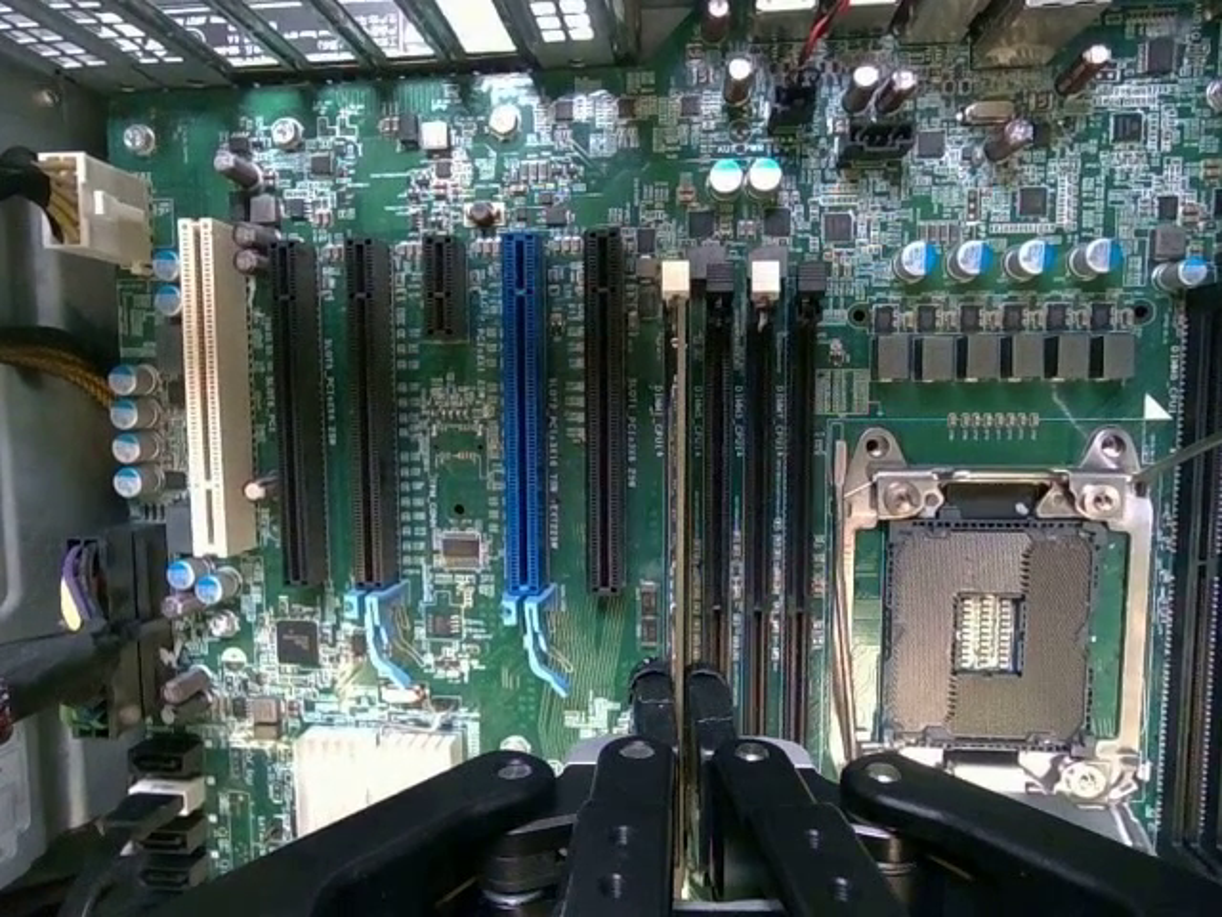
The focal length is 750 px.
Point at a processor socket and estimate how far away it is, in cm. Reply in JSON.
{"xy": [993, 633], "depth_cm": 18.9}
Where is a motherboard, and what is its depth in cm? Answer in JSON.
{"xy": [461, 480], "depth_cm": 20.1}
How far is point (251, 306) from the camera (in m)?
0.200
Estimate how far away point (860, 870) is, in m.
0.077
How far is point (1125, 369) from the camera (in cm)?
17.5
